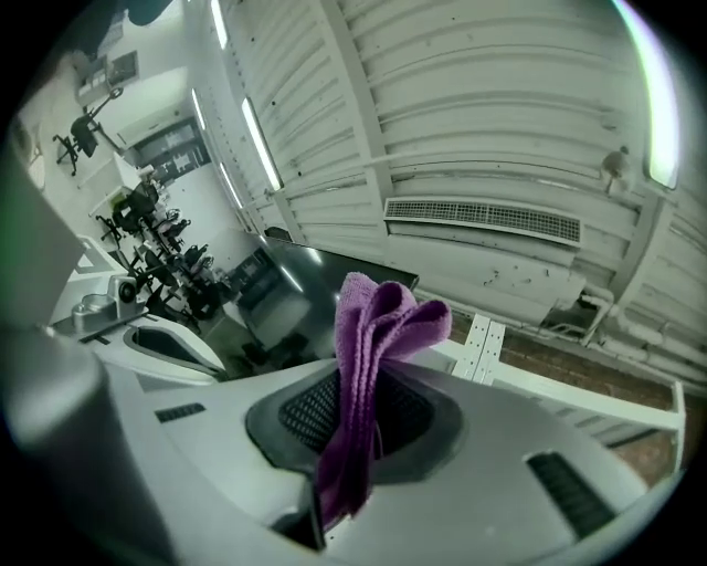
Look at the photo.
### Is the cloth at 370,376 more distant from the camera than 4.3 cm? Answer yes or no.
yes

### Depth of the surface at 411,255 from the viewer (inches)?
48.2 in

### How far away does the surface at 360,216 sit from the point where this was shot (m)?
1.775 m

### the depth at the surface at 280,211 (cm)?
254.7 cm

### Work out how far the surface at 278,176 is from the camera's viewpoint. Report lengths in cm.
165.8 cm

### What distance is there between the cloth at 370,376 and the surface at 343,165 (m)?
1.838 m

